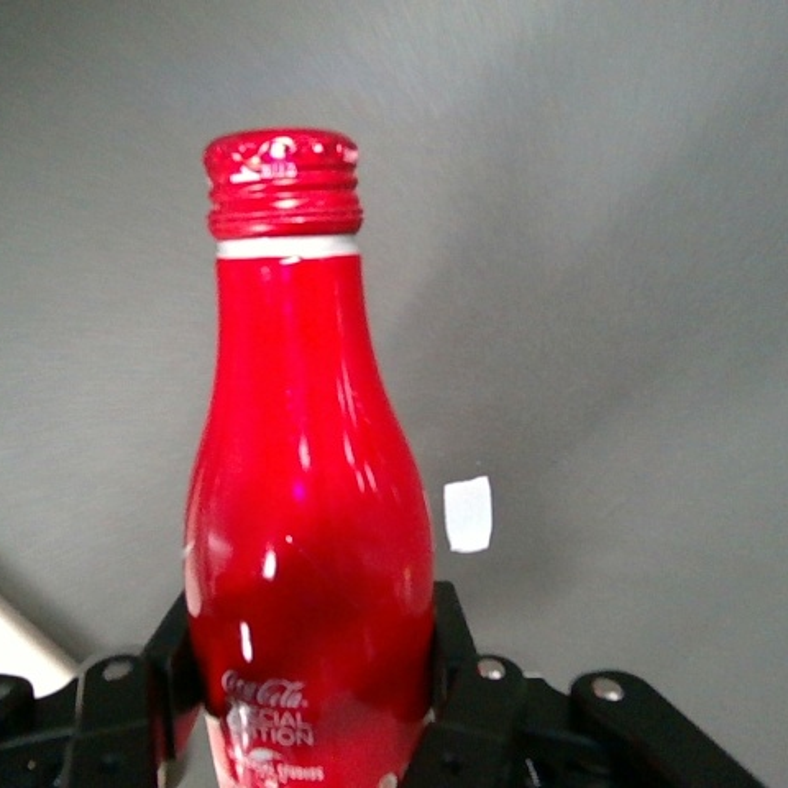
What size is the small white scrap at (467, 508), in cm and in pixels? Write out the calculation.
True size: about 3.0 cm
Endpoints: (466, 481), (471, 553)
Size in pixels = sqrt((471 - 466)^2 + (553 - 481)^2) = 72 px
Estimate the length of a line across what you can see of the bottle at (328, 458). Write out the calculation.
True size: about 4.1 cm
Endpoints: (197, 458), (411, 458)
Size in pixels = 411 - 197 = 214 px
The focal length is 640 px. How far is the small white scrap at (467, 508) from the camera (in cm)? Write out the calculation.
Distance from the camera = focal length * true size / size in pixels = 640 * 3.0 / 72 = 26.7 cm
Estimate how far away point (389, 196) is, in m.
0.225
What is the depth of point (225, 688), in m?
0.119
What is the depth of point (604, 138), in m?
0.221
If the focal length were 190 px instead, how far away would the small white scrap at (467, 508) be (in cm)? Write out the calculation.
Distance from the camera = focal length * true size / size in pixels = 190 * 3.0 / 72 = 7.9 cm
